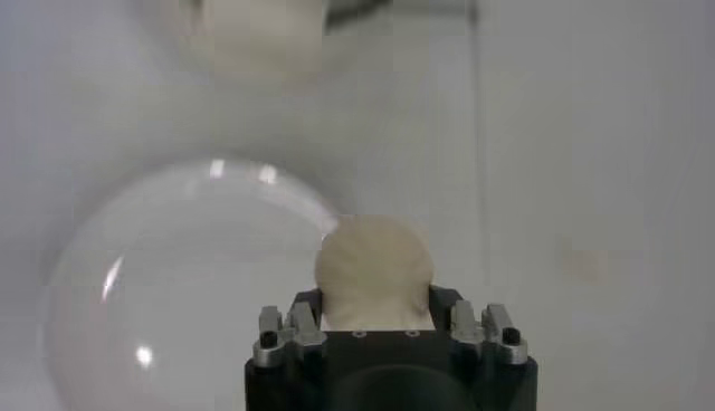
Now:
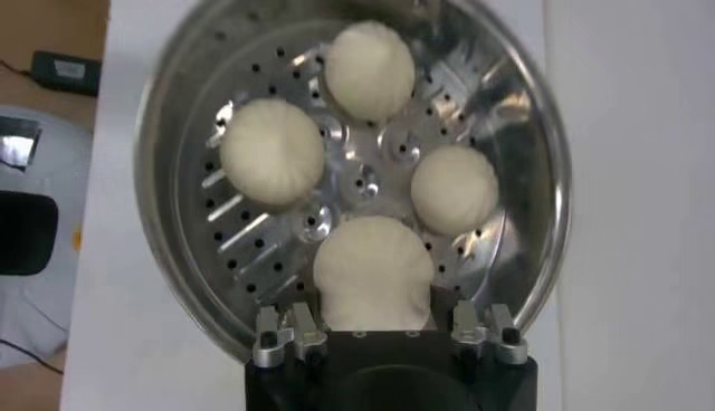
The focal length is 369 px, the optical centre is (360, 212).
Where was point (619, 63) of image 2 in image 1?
out of view
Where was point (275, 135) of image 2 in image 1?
out of view
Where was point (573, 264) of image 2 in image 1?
[488, 51]
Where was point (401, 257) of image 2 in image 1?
moved
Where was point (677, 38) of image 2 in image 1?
out of view
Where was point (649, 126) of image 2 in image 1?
out of view
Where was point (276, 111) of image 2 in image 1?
out of view
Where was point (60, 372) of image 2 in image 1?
out of view
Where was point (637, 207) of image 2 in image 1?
out of view
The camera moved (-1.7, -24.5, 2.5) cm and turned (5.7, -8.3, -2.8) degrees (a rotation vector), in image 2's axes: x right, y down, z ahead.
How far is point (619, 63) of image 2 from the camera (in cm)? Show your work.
In image 1: out of view, so can't triangulate
Depth by eye ~ 49.7 cm
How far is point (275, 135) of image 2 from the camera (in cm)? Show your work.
In image 1: out of view, so can't triangulate
Depth by eye ~ 25.0 cm
